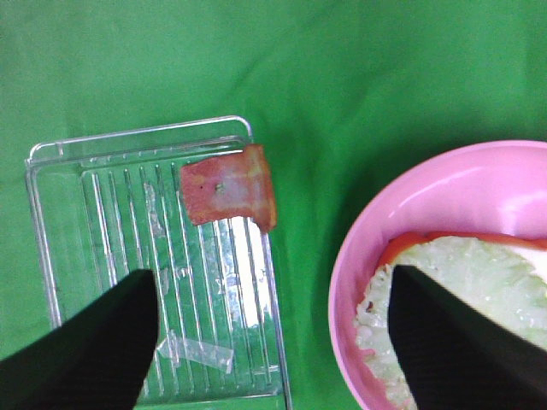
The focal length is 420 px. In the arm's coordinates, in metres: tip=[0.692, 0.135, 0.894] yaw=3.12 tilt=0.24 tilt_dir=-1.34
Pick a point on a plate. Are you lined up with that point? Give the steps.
Plate: at (444, 192)
Where the gripper would land: (282, 202)
Offset right in the image ≈ 0.102 m
Offset up in the image ≈ 0.012 m
Image right, in the arm's axes = (cos(yaw), sin(yaw)) = (cos(3.12), sin(3.12)) = (-1.000, 0.022)
Image up, in the arm's axes = (-sin(yaw), cos(yaw)) = (-0.022, -1.000)
Move = offset right * image right + offset up * image up = 0.102 * (-1.000, 0.022) + 0.012 * (-0.022, -1.000) = (-0.102, -0.010) m
Target = tip + move = (0.692, 0.135) + (-0.102, -0.010) = (0.590, 0.125) m
Length of the move = sqrt((-0.102)^2 + (-0.010)^2) = 0.102 m
Lined up (within 0.02 m)? 0.102 >= 0.02, so no
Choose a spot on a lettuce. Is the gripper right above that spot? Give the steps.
Lettuce: at (466, 291)
Where the gripper would land: (282, 202)
Offset right in the image ≈ 0.111 m
Offset up in the image ≈ -0.045 m
Image right, in the arm's axes = (cos(yaw), sin(yaw)) = (cos(3.12), sin(3.12)) = (-1.000, 0.022)
Image up, in the arm's axes = (-sin(yaw), cos(yaw)) = (-0.022, -1.000)
Move = offset right * image right + offset up * image up = 0.111 * (-1.000, 0.022) + (-0.045) * (-0.022, -1.000) = (-0.110, 0.047) m
Target = tip + move = (0.692, 0.135) + (-0.110, 0.047) = (0.582, 0.182) m
Length of the move = sqrt((-0.110)^2 + 0.047^2) = 0.120 m
Lined up (within 0.02 m)? 0.120 >= 0.02, so no
